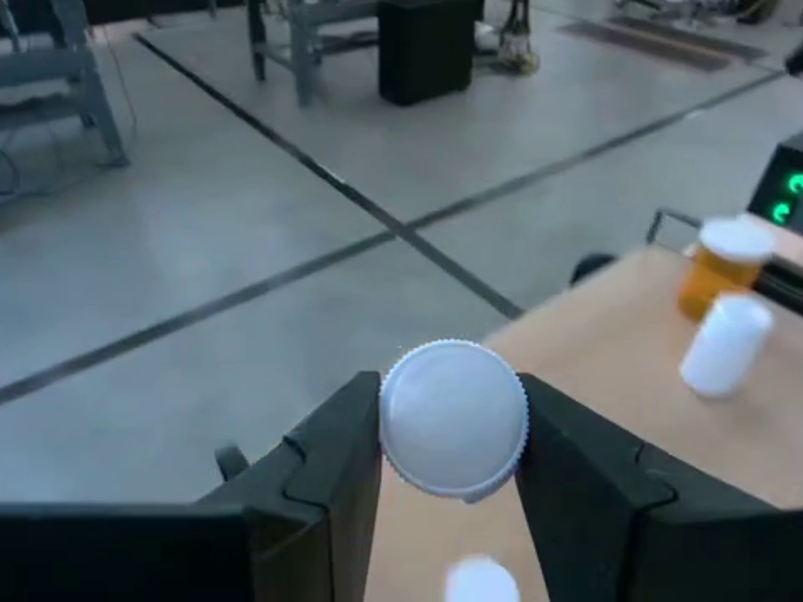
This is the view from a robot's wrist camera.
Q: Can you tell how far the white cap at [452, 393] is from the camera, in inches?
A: 3.6 inches
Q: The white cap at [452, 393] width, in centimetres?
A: 2.5 centimetres
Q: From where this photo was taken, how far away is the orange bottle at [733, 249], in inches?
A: 14.5 inches
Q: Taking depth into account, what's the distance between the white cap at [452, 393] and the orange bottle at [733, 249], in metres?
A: 0.356 metres
